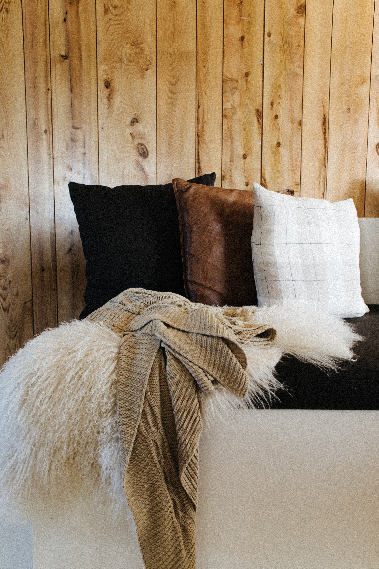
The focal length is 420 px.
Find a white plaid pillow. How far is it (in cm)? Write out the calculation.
Position in the image: (307, 253)
Edge pixels: (253, 185), (357, 316)
Size in the image = sqrt((357 - 253)^2 + (316 - 185)^2) = 167 px
Real size ≈ 57.1 cm
Depth = focal length * real size / size in the image = 420 * 57.1 / 167 = 143.6 cm
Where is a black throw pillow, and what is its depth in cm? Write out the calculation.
Position in the image: (129, 238)
Edge pixels: (84, 317), (143, 186)
Size in the image = sqrt((143 - 84)^2 + (317 - 186)^2) = 144 px
Real size ≈ 54.3 cm
Depth = focal length * real size / size in the image = 420 * 54.3 / 144 = 158.4 cm
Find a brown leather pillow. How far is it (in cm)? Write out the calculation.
Position in the image: (216, 243)
Edge pixels: (205, 185), (227, 304)
Size in the image = sqrt((227 - 205)^2 + (304 - 185)^2) = 121 px
Real size ≈ 44.3 cm
Depth = focal length * real size / size in the image = 420 * 44.3 / 121 = 153.8 cm
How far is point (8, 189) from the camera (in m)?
1.950
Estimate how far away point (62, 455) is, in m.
0.970
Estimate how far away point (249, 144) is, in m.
2.025
